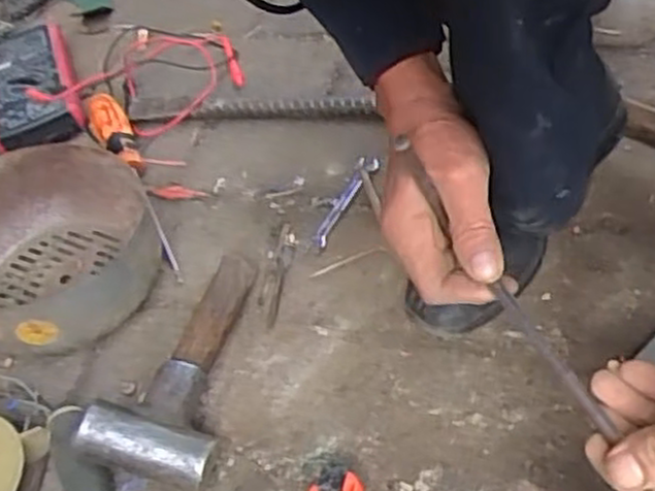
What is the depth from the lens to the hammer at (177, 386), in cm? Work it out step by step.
Edge pixels: (235, 254), (182, 486)
True size parallel to the image plane ≈ 17.7 cm
Size in pixels = sqrt((235 - 182)^2 + (486 - 254)^2) = 238 px
Focal length ≈ 780 px
Distance = focal length * true size / size in pixels = 780 * 17.7 / 238 = 58.0 cm
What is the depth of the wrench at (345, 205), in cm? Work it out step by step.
Edge pixels: (375, 158), (315, 245)
True size parallel to the image plane ≈ 9.4 cm
Size in pixels = sqrt((375 - 315)^2 + (245 - 158)^2) = 106 px
Distance = focal length * true size / size in pixels = 780 * 9.4 / 106 = 69.2 cm
